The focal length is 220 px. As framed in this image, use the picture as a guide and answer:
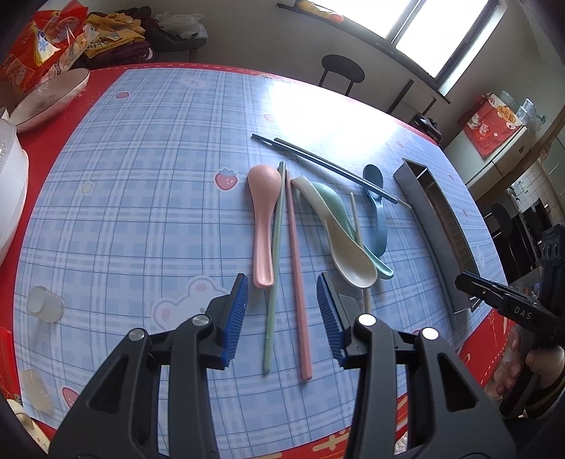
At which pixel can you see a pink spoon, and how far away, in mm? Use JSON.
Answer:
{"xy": [263, 219], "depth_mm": 207}

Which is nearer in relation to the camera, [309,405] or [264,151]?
[309,405]

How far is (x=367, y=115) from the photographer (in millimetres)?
495

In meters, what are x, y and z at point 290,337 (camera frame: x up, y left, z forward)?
(-0.093, -0.007, 0.166)

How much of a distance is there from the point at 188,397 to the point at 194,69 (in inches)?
20.36

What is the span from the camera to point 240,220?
20.8 centimetres

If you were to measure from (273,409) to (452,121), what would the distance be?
242.2 centimetres

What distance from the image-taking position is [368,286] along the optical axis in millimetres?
193

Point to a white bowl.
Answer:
(49, 95)

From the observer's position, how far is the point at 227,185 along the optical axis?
22.4 cm

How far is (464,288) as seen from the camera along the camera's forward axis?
0.163 metres

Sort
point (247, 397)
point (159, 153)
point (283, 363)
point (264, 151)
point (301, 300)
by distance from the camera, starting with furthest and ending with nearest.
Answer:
point (264, 151), point (159, 153), point (301, 300), point (283, 363), point (247, 397)

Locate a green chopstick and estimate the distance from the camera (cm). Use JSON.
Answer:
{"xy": [274, 265], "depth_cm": 19.0}

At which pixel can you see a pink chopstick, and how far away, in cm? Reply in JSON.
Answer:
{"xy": [296, 275], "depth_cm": 19.3}

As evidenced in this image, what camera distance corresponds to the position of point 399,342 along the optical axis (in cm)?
6.7

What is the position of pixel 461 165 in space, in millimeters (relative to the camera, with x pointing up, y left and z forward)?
(557, -1635, 1437)

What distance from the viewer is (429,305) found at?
237mm

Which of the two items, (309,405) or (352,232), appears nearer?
(309,405)

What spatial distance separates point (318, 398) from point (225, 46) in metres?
1.306

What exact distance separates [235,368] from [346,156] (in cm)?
33.0

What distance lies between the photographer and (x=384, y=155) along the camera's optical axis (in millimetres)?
396

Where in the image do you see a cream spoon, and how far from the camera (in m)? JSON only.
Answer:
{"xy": [338, 240], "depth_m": 0.221}

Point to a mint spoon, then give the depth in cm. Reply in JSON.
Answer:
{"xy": [332, 197], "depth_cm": 24.3}
